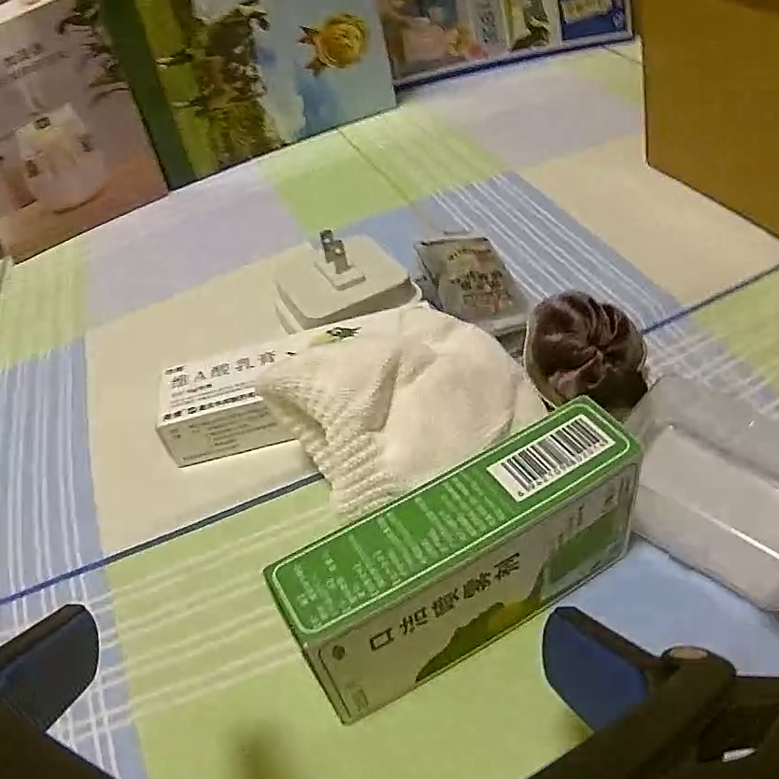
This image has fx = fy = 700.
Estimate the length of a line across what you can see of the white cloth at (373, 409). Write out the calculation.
True size ≈ 8.4 cm
Edge pixels: (304, 448), (496, 342)
Apparent size = √((496 − 304)² + (448 − 342)²) = 219 px
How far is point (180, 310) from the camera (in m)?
0.387
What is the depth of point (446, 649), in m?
0.205
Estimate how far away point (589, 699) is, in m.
0.112
